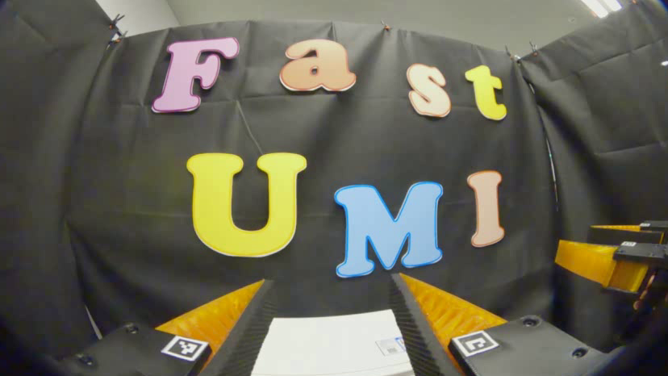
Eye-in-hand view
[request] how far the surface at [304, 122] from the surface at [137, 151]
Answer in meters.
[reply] I'd say 0.564 m.
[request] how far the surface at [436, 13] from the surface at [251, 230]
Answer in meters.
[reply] I'd say 2.564 m.
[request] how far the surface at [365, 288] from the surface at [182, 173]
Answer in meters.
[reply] I'd say 0.684 m.
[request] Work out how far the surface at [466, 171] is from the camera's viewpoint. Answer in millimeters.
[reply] It's 873 mm away.
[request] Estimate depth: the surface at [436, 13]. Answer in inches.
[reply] I'd say 69.5 in.
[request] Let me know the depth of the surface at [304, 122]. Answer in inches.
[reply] It's about 30.6 in away.
